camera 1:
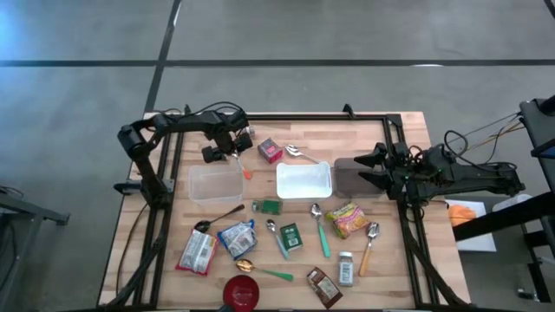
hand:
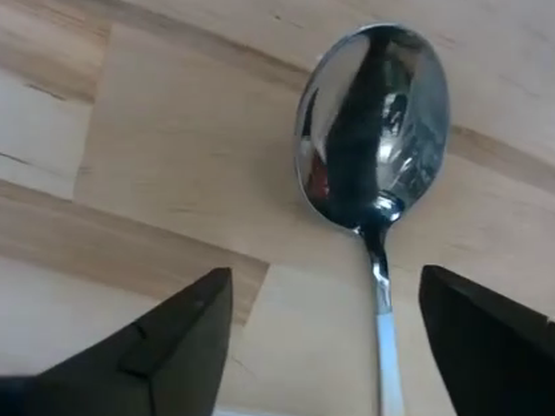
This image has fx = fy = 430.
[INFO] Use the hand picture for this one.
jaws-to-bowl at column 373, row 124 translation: right: 0.7 centimetres, then up: 4.1 centimetres, then back: 0.7 centimetres
